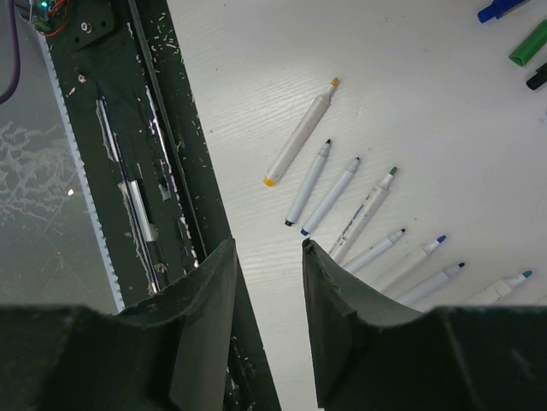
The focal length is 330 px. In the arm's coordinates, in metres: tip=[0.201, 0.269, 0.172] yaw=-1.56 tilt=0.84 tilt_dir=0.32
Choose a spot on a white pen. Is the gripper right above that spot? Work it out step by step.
White pen: pixel (329, 199)
Spot straight below the gripper: (327, 208)
Offset right in the image ~ 0.001 m
Offset up in the image ~ 0.008 m
Image right, in the arm's axes = (cos(yaw), sin(yaw)) = (cos(-1.56), sin(-1.56)) = (0.011, -1.000)
Image up, in the arm's axes = (-sin(yaw), cos(yaw)) = (1.000, 0.011)
Move = offset right * image right + offset up * image up = 0.001 * (0.011, -1.000) + 0.008 * (1.000, 0.011) = (0.008, -0.001) m
Goal = tip + move = (0.201, 0.269) + (0.008, -0.001) = (0.209, 0.268) m
Distance to move = sqrt(0.008**2 + (-0.001)**2) = 0.008 m
Lined up (within 0.02 m)? 0.008 < 0.02, so yes
